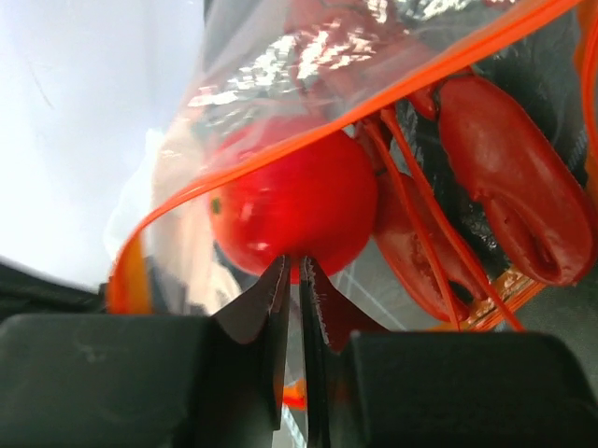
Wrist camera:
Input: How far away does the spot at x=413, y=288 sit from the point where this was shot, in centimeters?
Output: Close to 16.6 centimeters.
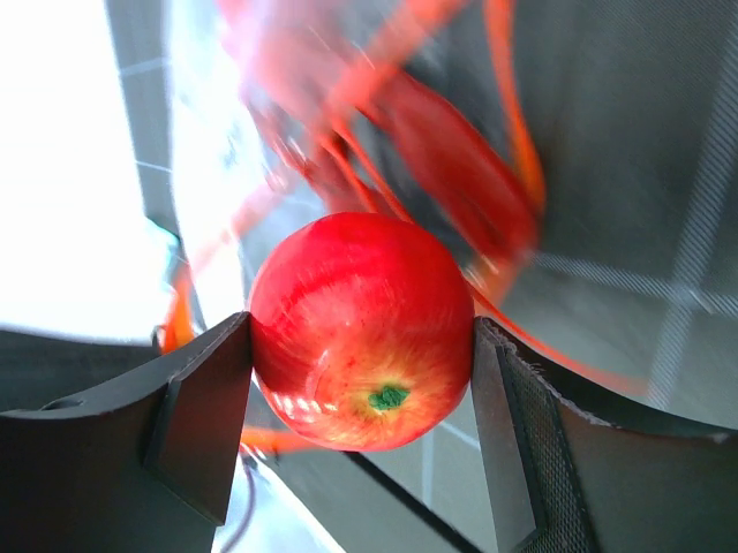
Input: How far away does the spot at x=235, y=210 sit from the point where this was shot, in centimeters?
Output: Close to 38.9 centimeters.
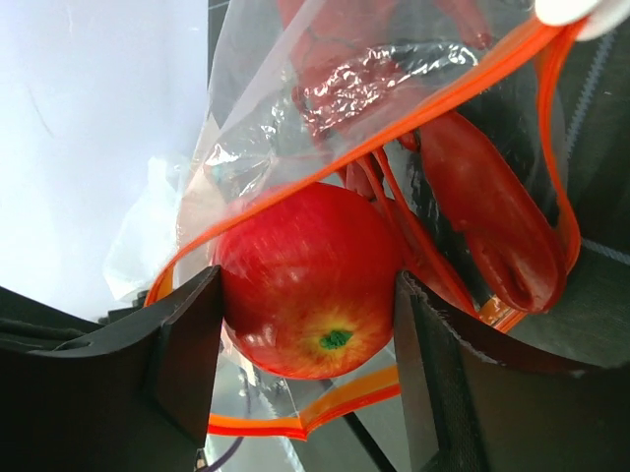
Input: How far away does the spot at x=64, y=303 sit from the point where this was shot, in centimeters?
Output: Close to 64.7 centimeters.
